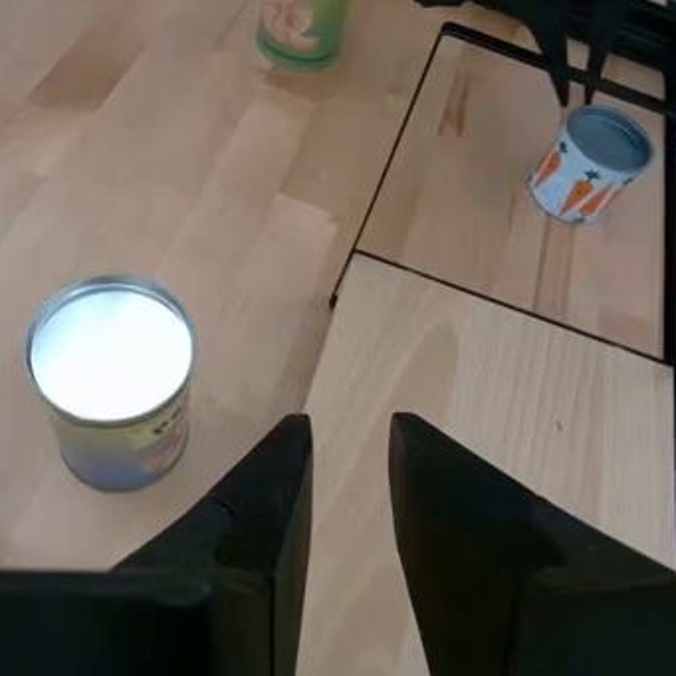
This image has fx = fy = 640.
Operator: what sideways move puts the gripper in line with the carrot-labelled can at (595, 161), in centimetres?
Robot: right by 19.7 centimetres
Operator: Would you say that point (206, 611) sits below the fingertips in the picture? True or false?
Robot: true
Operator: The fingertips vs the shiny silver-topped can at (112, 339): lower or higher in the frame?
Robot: lower
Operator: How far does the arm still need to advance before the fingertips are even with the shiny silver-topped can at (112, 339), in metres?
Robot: 0.148 metres
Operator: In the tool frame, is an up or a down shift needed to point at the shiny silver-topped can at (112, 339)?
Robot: down
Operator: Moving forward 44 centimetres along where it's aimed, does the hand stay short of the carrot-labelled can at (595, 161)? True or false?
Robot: false
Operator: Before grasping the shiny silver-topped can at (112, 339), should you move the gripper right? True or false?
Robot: false
